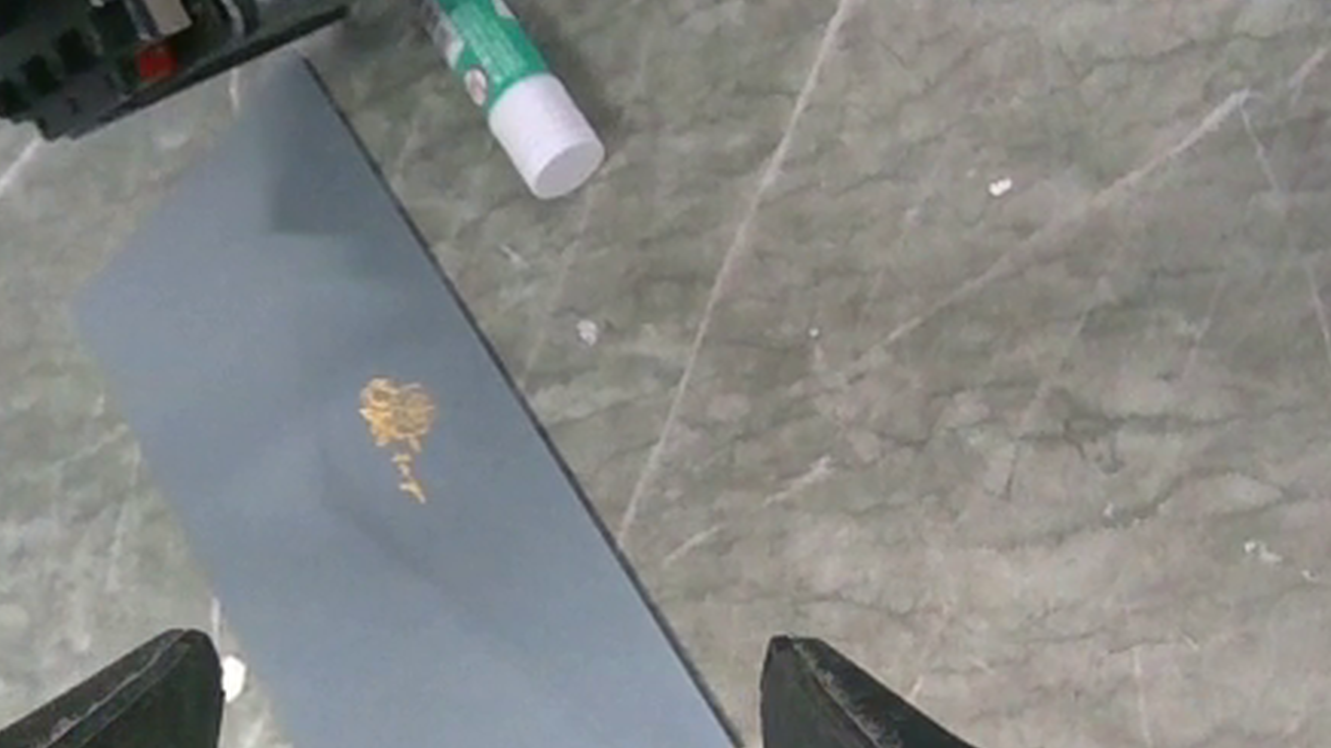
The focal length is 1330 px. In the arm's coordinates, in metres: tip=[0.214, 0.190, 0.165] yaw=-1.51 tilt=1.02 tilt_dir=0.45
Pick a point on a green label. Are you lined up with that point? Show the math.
Green label: at (486, 47)
Spot straight below the gripper: (900, 610)
Error right in the image ≈ -0.086 m
Error up in the image ≈ 0.128 m
Image right, in the arm's axes = (cos(yaw), sin(yaw)) = (cos(-1.51), sin(-1.51)) = (0.061, -0.998)
Image up, in the arm's axes = (-sin(yaw), cos(yaw)) = (0.998, 0.061)
Move = error right * image right + error up * image up = -0.086 * (0.061, -0.998) + 0.128 * (0.998, 0.061) = (0.122, 0.094) m
Goal = tip + move = (0.214, 0.190) + (0.122, 0.094) = (0.336, 0.284) m
Length of the move = sqrt(0.122^2 + 0.094^2) = 0.154 m
Lined up (within 0.02 m)? 0.154 >= 0.02, so no
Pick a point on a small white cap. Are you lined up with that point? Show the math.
Small white cap: at (541, 129)
Spot straight below the gripper: (900, 610)
Error right in the image ≈ -0.074 m
Error up in the image ≈ 0.108 m
Image right, in the arm's axes = (cos(yaw), sin(yaw)) = (cos(-1.51), sin(-1.51)) = (0.061, -0.998)
Image up, in the arm's axes = (-sin(yaw), cos(yaw)) = (0.998, 0.061)
Move = error right * image right + error up * image up = -0.074 * (0.061, -0.998) + 0.108 * (0.998, 0.061) = (0.103, 0.080) m
Goal = tip + move = (0.214, 0.190) + (0.103, 0.080) = (0.317, 0.270) m
Length of the move = sqrt(0.103^2 + 0.080^2) = 0.130 m
Lined up (within 0.02 m)? 0.130 >= 0.02, so no
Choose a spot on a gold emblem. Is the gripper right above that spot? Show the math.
Gold emblem: at (398, 404)
Spot straight below the gripper: (900, 610)
Error right in the image ≈ -0.130 m
Error up in the image ≈ 0.050 m
Image right, in the arm's axes = (cos(yaw), sin(yaw)) = (cos(-1.51), sin(-1.51)) = (0.061, -0.998)
Image up, in the arm's axes = (-sin(yaw), cos(yaw)) = (0.998, 0.061)
Move = error right * image right + error up * image up = -0.130 * (0.061, -0.998) + 0.050 * (0.998, 0.061) = (0.042, 0.133) m
Goal = tip + move = (0.214, 0.190) + (0.042, 0.133) = (0.256, 0.323) m
Length of the move = sqrt(0.042^2 + 0.133^2) = 0.139 m
Lined up (within 0.02 m)? 0.139 >= 0.02, so no
